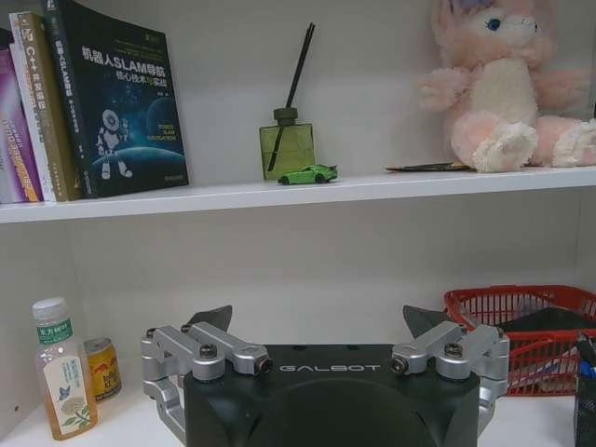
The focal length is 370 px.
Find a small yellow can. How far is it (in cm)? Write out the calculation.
Location: (102, 358)
Endpoints: (98, 339), (109, 396)
Size in pixels = √((109 - 98)² + (396 - 339)²) = 58 px
Physical size ≈ 9.8 cm
Distance from the camera = focal length × physical size / size in pixels = 370 × 9.8 / 58 = 62.5 cm
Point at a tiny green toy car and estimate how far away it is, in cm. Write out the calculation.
Location: (318, 174)
Endpoints: (283, 175), (337, 174)
Size in pixels = √((337 - 283)² + (175 - 174)²) = 54 px
Physical size ≈ 7.1 cm
Distance from the camera = focal length × physical size / size in pixels = 370 × 7.1 / 54 = 48.6 cm
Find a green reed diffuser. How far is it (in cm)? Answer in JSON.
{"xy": [286, 142], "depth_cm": 61.4}
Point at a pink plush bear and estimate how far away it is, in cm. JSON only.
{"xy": [494, 88], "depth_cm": 51.2}
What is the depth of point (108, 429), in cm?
54.6
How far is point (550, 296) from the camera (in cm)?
67.3
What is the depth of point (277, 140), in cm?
61.5
